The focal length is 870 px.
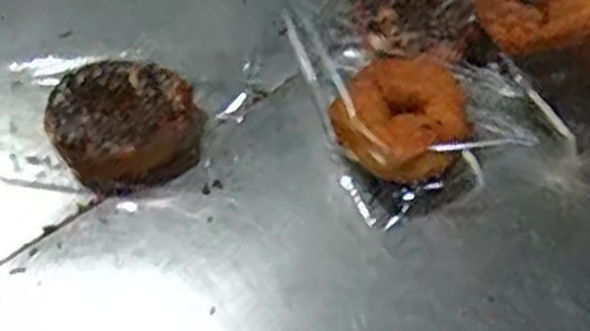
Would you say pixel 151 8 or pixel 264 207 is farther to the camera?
pixel 151 8

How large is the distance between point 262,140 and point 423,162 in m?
0.116

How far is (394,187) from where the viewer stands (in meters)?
0.558

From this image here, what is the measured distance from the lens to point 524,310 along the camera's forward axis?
53.0 centimetres

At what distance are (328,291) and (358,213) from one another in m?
0.057

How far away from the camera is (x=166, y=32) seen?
0.663 meters

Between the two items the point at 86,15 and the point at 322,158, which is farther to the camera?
the point at 86,15

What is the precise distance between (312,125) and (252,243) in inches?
3.93

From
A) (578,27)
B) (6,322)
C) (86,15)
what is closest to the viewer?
(6,322)

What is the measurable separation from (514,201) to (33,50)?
0.362 metres

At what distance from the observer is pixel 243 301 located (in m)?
0.529

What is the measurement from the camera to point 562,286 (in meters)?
0.543

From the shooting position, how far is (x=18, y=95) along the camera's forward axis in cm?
60.3

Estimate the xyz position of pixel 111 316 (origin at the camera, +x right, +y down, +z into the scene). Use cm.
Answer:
(-11.1, 9.2, 52.5)

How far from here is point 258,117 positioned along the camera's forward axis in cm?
61.7

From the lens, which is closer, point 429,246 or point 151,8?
point 429,246

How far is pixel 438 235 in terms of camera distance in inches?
21.65

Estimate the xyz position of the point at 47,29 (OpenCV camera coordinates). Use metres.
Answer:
(-0.191, -0.105, 0.659)

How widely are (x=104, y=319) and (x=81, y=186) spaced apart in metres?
0.105

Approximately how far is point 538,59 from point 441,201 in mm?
126

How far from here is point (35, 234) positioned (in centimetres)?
56.7

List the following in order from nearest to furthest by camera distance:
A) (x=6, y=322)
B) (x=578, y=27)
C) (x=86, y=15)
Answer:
(x=6, y=322) → (x=578, y=27) → (x=86, y=15)

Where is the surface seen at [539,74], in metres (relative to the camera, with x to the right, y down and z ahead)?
(0.167, -0.063, 0.598)
